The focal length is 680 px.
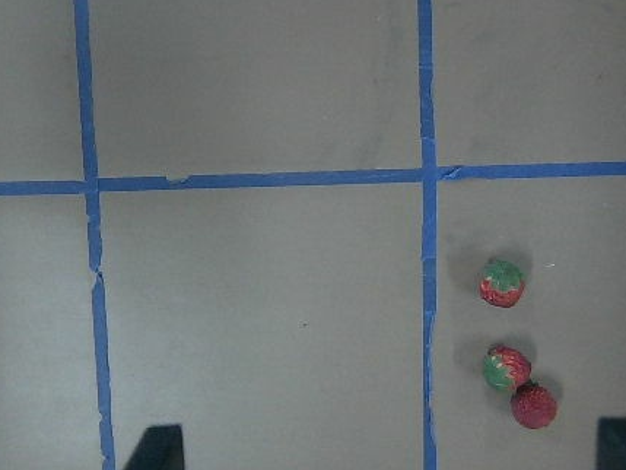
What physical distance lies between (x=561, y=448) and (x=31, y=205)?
1.410 ft

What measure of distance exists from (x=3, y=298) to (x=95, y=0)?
224mm

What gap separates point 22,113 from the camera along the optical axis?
48.3cm

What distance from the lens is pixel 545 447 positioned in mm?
514

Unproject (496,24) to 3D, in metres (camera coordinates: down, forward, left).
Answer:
(-0.148, 0.464, -0.129)

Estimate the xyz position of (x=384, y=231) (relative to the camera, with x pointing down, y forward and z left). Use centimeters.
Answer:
(-0.3, 49.1, -5.2)

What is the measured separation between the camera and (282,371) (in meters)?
0.508

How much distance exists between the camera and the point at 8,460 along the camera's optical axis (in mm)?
522

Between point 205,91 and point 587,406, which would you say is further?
point 587,406

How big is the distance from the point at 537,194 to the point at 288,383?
0.750 feet

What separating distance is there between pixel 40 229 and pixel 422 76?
0.295m

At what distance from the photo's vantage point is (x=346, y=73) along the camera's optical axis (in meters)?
0.473

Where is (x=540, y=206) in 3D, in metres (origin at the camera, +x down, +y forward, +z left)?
(-0.021, 0.485, -0.165)

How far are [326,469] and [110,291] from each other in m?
0.208

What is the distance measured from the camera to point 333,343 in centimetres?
50.4

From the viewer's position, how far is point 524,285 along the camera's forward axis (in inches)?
18.55

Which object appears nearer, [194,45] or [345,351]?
[194,45]

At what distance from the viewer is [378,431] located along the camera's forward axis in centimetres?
51.4

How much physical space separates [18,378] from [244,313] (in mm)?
174

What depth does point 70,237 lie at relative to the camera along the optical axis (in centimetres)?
49.5
